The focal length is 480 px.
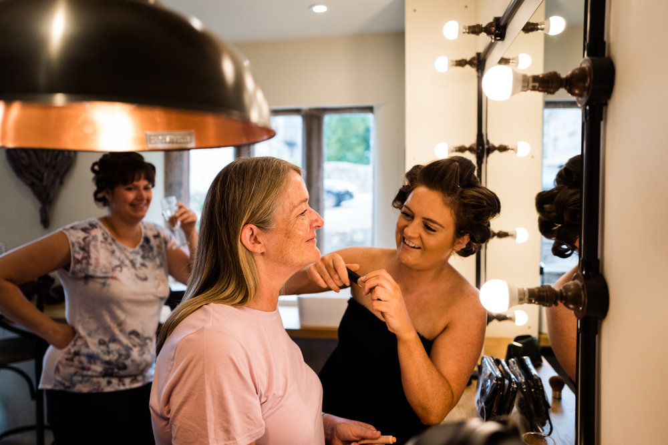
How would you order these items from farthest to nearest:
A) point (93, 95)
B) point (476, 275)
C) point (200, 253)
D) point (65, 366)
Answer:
1. point (476, 275)
2. point (65, 366)
3. point (200, 253)
4. point (93, 95)

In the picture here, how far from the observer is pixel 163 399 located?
0.92 m

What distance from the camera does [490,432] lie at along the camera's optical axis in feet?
1.07

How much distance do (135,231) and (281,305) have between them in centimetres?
221

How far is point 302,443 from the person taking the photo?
1066 mm

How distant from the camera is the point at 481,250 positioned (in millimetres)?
2189

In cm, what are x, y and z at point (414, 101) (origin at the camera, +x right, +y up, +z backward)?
(51, 76, -304)

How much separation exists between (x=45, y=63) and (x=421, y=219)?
1.01 m

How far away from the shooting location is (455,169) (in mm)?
1361

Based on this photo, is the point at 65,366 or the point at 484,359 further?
the point at 65,366

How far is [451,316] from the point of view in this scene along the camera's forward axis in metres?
1.32

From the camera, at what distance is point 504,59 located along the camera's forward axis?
67.0 inches

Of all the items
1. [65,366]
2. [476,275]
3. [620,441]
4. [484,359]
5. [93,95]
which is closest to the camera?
[93,95]

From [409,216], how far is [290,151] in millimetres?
2946

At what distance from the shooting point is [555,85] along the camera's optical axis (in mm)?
758

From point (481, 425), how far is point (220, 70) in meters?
0.50

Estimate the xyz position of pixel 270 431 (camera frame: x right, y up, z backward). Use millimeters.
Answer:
(-137, -450, -1035)

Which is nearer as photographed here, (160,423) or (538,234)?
(160,423)

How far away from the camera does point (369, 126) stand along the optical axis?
4.03m

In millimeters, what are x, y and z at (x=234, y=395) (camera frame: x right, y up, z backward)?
(-188, -329, -913)

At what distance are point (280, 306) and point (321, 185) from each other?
107 centimetres

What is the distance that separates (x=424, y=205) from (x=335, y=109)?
9.29 feet

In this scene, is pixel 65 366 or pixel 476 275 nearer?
pixel 65 366
